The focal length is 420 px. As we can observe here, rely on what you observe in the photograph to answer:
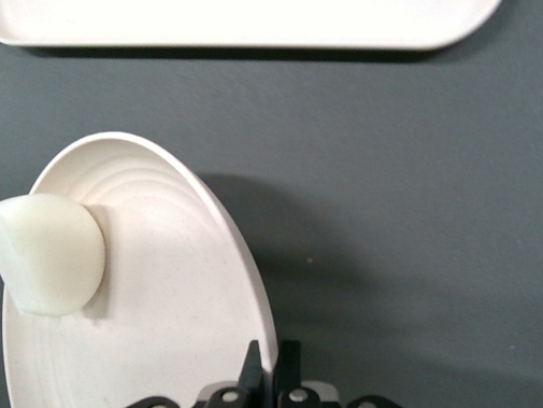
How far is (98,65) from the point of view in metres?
0.260

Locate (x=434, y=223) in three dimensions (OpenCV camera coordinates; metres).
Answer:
(0.081, 0.010, 0.203)

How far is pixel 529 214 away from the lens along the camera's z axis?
18.9 centimetres

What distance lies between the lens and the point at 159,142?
25.0cm

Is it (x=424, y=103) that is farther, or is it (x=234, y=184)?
(x=234, y=184)

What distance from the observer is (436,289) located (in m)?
0.204

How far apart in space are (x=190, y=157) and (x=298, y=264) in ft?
0.285

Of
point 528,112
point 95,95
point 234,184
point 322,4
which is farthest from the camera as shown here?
point 95,95

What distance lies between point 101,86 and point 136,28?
42 mm

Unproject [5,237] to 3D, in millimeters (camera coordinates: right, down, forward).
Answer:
(-117, 15, 188)

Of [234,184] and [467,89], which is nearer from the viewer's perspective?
[467,89]

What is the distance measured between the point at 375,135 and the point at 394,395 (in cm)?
13.8

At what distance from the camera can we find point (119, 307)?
0.233 meters

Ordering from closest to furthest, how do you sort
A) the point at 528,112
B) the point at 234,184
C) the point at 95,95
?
the point at 528,112, the point at 234,184, the point at 95,95

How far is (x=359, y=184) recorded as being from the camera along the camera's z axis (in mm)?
213

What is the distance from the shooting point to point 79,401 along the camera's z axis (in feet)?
0.810

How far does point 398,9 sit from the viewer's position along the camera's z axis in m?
0.198

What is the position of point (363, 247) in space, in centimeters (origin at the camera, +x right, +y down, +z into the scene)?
(4.8, 2.3, 21.5)

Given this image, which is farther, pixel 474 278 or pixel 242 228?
pixel 242 228

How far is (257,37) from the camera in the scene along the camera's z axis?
0.723 feet

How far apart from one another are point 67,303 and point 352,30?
193 mm

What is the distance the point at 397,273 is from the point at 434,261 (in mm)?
20

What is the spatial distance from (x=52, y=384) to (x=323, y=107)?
0.750ft
